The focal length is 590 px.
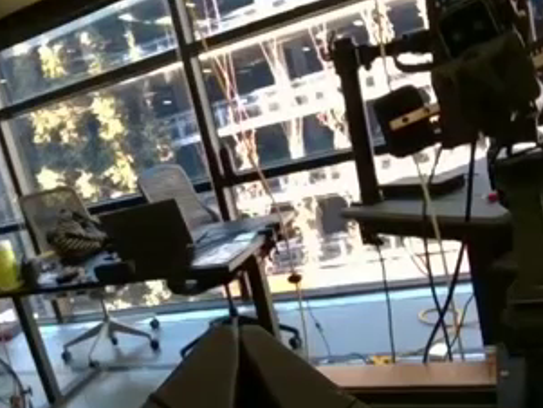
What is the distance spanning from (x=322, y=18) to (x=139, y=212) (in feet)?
5.525

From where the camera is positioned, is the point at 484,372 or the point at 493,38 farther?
the point at 484,372

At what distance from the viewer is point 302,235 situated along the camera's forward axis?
3.661m

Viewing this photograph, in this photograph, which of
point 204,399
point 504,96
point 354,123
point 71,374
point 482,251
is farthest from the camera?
point 71,374

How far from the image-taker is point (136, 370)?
3.264 meters

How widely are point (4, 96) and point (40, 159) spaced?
0.516 meters

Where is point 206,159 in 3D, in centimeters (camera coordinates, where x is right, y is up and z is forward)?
(-42.0, 27.6, 369.9)

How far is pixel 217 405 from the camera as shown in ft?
0.233

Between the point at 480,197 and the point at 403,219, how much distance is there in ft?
0.510

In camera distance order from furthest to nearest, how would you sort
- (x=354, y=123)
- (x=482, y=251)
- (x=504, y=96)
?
(x=354, y=123)
(x=482, y=251)
(x=504, y=96)

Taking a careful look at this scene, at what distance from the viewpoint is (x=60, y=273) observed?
2.436 metres

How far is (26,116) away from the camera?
4001 millimetres

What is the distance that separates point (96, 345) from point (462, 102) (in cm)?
358.3

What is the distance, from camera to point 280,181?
11.919 ft

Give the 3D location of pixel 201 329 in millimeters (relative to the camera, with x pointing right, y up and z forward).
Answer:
(-431, -760, 3481)

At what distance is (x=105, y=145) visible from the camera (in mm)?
3895

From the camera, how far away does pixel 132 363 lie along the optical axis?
11.014 ft

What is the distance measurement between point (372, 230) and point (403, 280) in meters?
2.180

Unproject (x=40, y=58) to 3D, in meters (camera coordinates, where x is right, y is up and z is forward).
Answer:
(-1.583, 1.000, 3.882)

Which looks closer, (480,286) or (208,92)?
(480,286)

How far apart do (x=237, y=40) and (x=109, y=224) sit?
5.250 ft

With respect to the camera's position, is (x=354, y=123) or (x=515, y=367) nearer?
(x=515, y=367)

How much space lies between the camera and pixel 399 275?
11.640 feet
